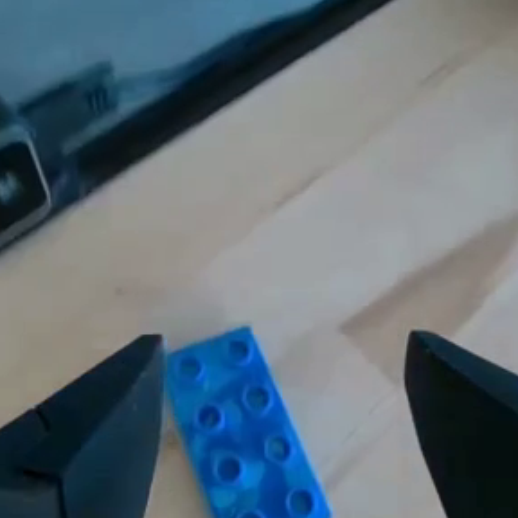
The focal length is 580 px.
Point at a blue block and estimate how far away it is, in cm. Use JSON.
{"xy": [238, 434], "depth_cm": 17.5}
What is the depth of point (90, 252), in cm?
21.9
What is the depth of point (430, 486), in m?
0.197
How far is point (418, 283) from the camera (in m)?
0.231
